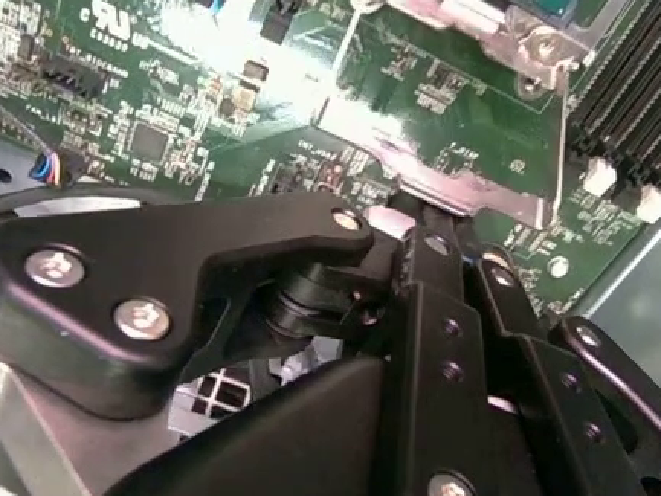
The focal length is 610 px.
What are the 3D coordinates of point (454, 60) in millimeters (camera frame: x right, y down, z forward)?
(37, -57, 179)

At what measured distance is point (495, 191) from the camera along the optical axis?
0.523ft

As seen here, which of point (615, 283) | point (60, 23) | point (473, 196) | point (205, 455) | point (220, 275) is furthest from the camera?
point (615, 283)

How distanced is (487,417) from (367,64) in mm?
133

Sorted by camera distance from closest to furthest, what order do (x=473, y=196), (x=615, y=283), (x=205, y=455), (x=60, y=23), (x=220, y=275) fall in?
(x=205, y=455) < (x=220, y=275) < (x=473, y=196) < (x=60, y=23) < (x=615, y=283)

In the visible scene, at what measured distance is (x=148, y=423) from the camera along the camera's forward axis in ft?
0.24

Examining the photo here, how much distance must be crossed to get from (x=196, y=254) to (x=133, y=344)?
21 mm

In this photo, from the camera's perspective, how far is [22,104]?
8.04 inches

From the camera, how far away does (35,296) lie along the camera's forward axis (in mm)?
68

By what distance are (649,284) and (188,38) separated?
0.547 feet

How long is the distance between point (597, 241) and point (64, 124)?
18.7cm

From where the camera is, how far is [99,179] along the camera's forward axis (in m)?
0.22

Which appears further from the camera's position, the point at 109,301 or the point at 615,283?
the point at 615,283

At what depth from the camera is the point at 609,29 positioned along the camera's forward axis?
0.550ft

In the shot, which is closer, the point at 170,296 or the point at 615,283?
the point at 170,296

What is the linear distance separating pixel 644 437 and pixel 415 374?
0.165 ft

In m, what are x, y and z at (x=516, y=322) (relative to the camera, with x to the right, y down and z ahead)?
(0.035, 0.014, 0.110)

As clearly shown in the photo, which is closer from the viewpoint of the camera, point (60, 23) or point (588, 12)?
point (588, 12)

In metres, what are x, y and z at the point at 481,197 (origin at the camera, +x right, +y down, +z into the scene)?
(0.040, -0.013, 0.155)

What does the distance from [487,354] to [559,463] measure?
0.103 ft

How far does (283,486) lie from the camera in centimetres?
6.4

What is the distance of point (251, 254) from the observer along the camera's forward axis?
9.3 cm

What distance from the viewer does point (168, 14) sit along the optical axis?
0.18 meters
